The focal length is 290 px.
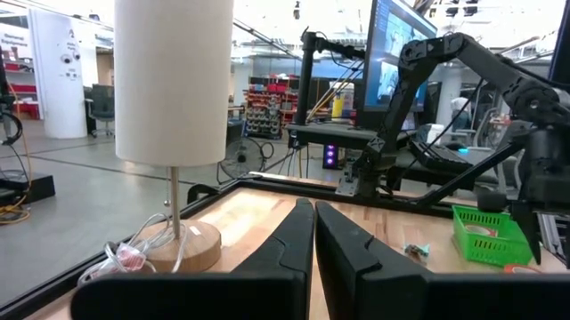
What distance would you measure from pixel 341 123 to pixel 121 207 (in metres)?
2.223

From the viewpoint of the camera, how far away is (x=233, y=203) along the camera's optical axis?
74.4cm

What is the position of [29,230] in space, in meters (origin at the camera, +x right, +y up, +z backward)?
(-1.936, -0.511, -2.145)

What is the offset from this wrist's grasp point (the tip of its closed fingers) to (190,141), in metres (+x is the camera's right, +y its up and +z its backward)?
(-0.140, 0.047, -0.274)

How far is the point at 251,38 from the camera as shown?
513.4 cm

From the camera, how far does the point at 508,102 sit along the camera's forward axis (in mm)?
470

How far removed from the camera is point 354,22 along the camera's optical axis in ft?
15.520

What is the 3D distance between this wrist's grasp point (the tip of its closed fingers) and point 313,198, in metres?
0.712

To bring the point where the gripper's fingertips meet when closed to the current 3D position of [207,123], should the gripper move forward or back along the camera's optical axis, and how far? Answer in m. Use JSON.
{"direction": "forward", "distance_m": 0.291}

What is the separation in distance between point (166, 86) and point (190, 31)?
0.242 feet

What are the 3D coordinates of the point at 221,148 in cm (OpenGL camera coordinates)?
(-10.2, 2.2, -44.6)

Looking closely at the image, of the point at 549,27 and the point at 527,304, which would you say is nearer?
the point at 527,304

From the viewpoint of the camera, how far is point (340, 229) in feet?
0.264

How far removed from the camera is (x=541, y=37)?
414.6 centimetres

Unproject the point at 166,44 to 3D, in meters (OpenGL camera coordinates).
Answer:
(-0.147, 0.145, -0.350)

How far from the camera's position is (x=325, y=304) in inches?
16.20

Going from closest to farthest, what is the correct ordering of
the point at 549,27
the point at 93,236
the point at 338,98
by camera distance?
the point at 338,98 → the point at 93,236 → the point at 549,27

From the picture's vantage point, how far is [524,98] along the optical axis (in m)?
0.448

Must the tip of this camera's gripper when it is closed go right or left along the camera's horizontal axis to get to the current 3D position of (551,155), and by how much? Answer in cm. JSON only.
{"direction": "right", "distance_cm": 39.2}

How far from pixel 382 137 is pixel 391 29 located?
0.489 metres

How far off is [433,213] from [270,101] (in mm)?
4244

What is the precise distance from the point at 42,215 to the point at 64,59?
2.893m

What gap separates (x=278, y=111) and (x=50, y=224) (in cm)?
332.1

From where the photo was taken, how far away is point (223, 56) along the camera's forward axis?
0.396 meters

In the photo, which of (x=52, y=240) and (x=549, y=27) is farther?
(x=549, y=27)

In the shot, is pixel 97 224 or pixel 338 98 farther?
pixel 97 224

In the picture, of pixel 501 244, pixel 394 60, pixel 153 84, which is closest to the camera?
pixel 153 84
